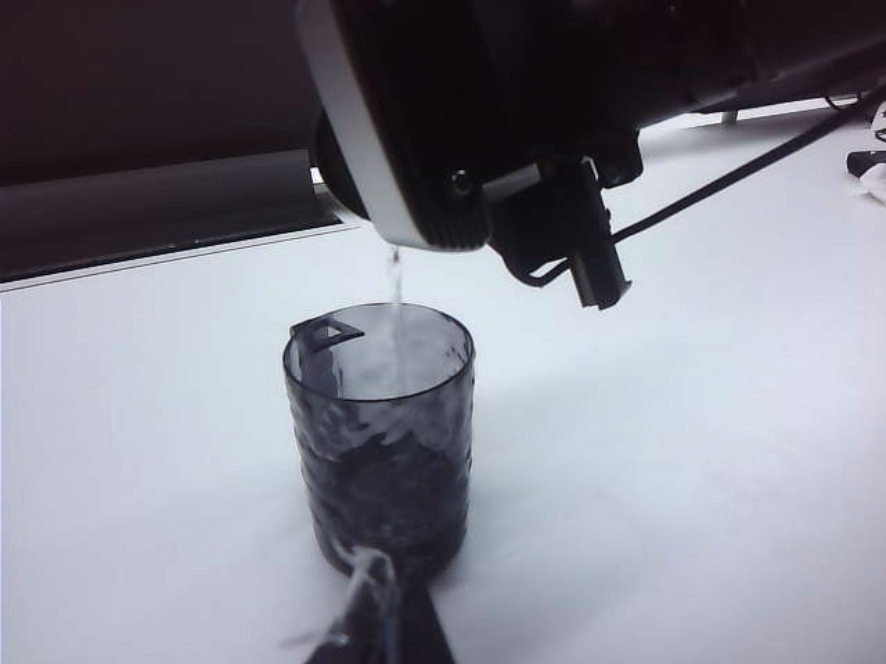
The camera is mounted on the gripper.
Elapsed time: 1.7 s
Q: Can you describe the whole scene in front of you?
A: A dark, see-through cup with a textured surface stands on a white surface, with a thin stream of what looks like clear liquid falling into it. A dark mechanical part with a cable hangs above and to the right of the cup. The background at the upper left is dark, and a dark pointed part with a clear piece on it shows at the bottom edge.
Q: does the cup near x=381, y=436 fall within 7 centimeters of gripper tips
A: nope
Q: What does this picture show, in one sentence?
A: It shows a tinted, translucent cup on a white surface with a thin clear stream falling into it beneath a dark piece of equipment.
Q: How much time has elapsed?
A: 1.7 seconds
